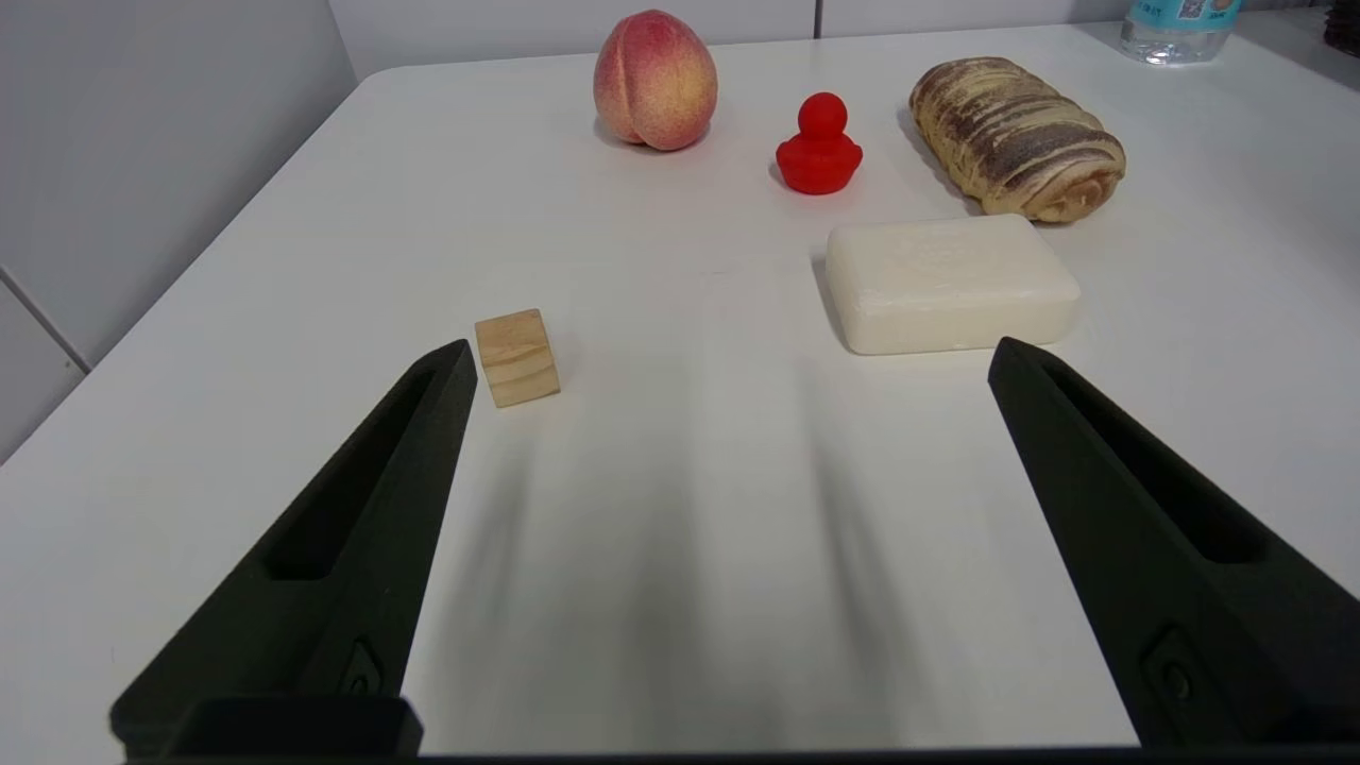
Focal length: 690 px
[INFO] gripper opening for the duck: 3.7 centimeters.
